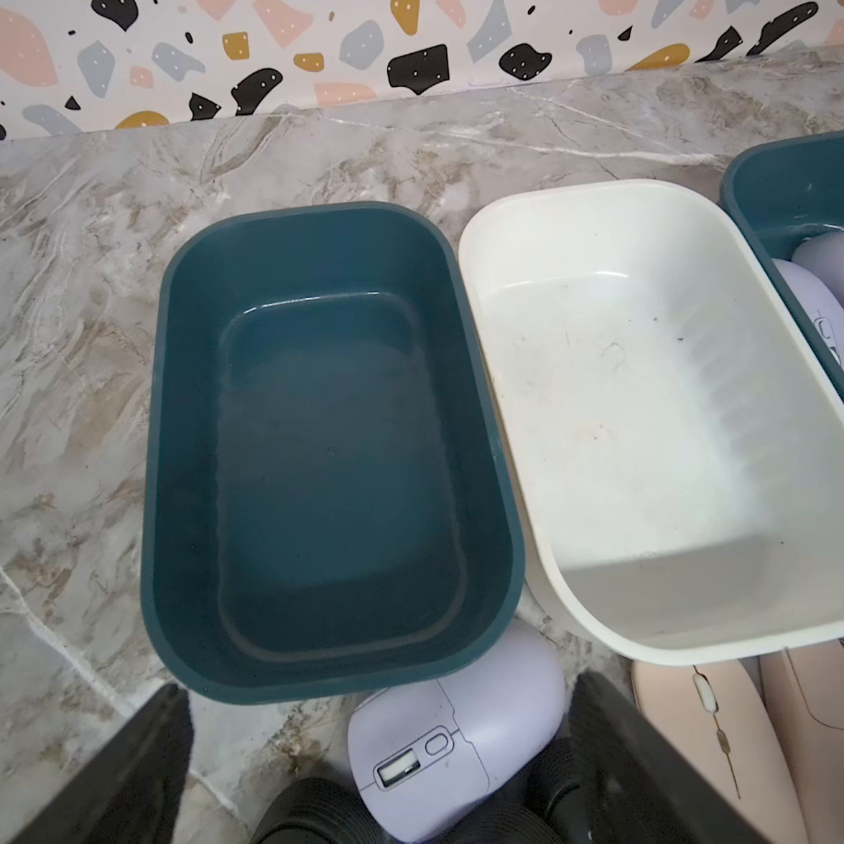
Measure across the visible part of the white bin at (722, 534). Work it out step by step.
Real span ≈ 24.6 cm
Opposite edges: (638, 180), (740, 656)
Span in the image = √((740 − 638)² + (656 − 180)²) = 487 px
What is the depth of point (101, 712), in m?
0.242
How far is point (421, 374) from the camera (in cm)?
30.7
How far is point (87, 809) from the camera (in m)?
0.065
